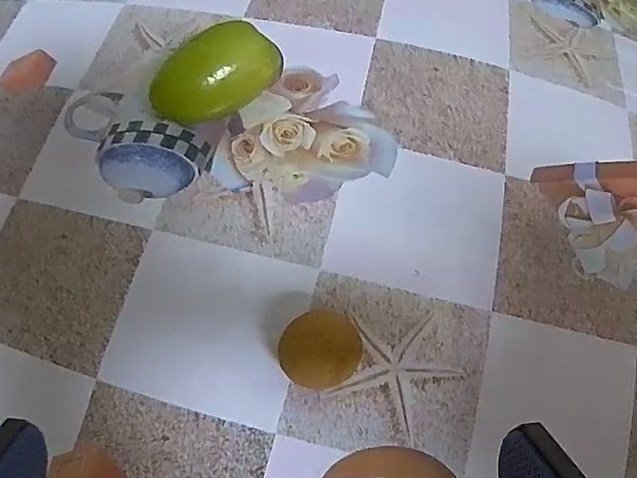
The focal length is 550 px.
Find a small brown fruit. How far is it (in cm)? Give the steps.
Position in the image: (319, 349)
Edges: (284, 373), (357, 325)
Size in pixels = sqrt((357 - 284)**2 + (373 - 325)**2) = 87 px
Real size ~ 2.8 cm
Distance = focal length * real size / size in pixels = 550 * 2.8 / 87 = 17.7 cm
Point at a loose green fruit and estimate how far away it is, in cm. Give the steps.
Position in the image: (215, 71)
Edges: (157, 116), (266, 35)
Size in pixels = sqrt((266 - 157)**2 + (116 - 35)**2) = 136 px
Real size ~ 5.5 cm
Distance = focal length * real size / size in pixels = 550 * 5.5 / 136 = 22.2 cm
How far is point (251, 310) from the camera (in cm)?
19.5
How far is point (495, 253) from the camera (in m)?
0.20
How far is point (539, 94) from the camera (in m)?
0.23
